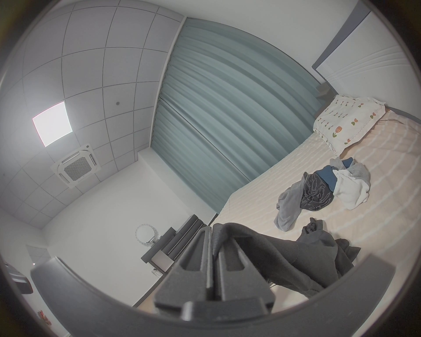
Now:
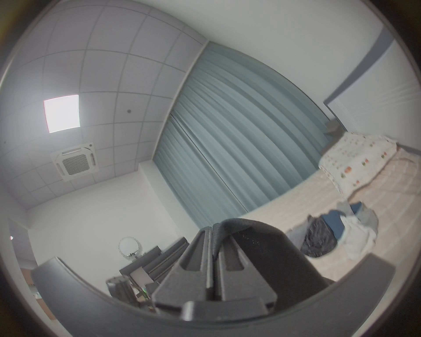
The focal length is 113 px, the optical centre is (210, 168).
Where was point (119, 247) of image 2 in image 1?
[136, 236]
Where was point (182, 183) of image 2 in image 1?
[184, 164]
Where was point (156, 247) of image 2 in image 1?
[171, 228]
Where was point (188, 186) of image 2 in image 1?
[190, 165]
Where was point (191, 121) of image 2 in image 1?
[182, 100]
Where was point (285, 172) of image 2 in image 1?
[282, 138]
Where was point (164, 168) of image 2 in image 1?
[163, 152]
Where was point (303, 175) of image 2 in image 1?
[299, 140]
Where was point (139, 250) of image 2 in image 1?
[155, 235]
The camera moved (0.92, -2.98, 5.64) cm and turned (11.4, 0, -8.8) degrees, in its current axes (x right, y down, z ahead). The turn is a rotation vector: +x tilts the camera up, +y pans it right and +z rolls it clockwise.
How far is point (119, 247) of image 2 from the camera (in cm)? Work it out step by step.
Same point in image 1: (136, 236)
Lens distortion: too large to triangulate
Depth ≈ 178.0 cm
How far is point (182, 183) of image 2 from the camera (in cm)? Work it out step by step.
Same point in image 1: (184, 164)
Lens distortion: small
Corrected for the turn = (184, 164) rotated by (-11.4, 0, 8.8) degrees = (183, 183)
Shift in x = 183 - 182 = 1 px, too small to triangulate
Depth ≈ 265.6 cm
